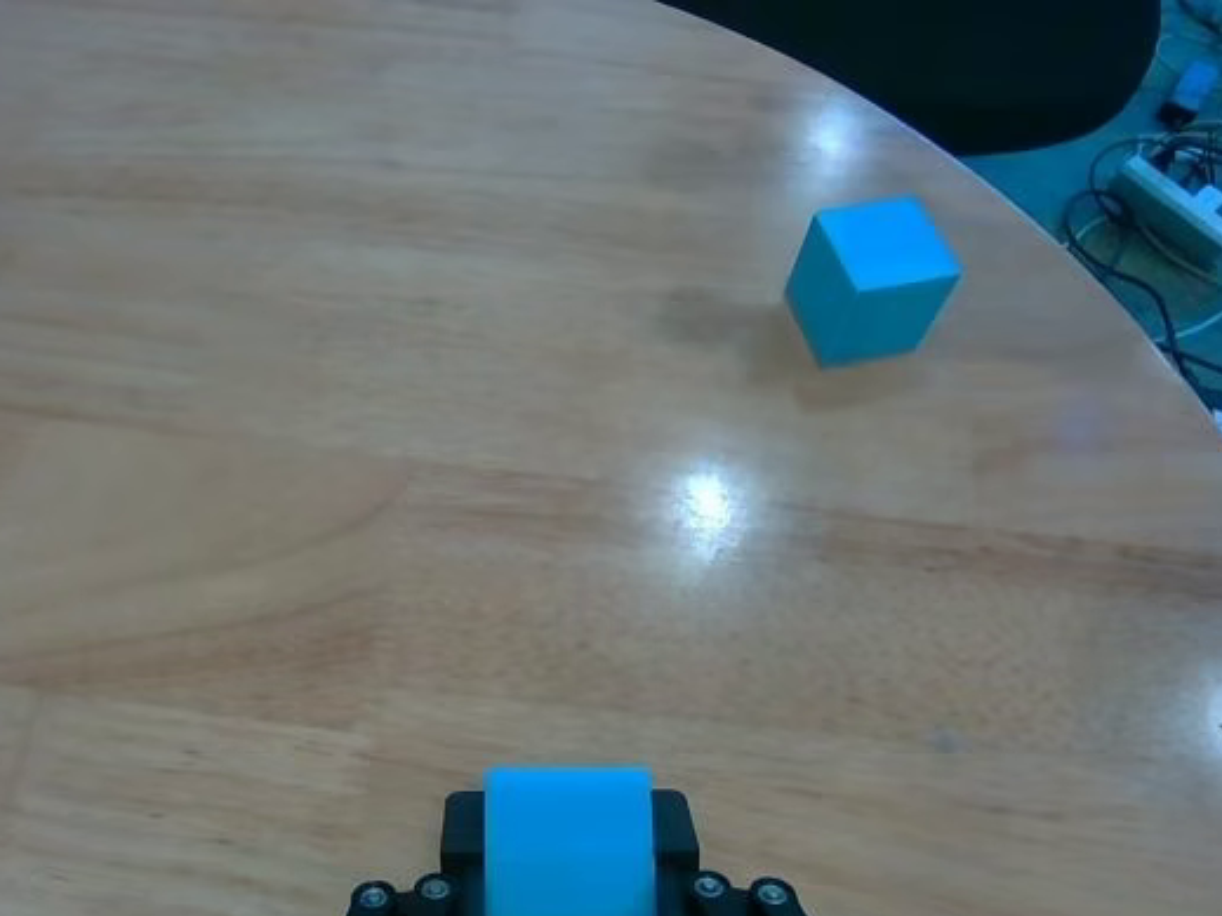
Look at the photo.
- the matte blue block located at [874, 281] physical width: 4.6 centimetres
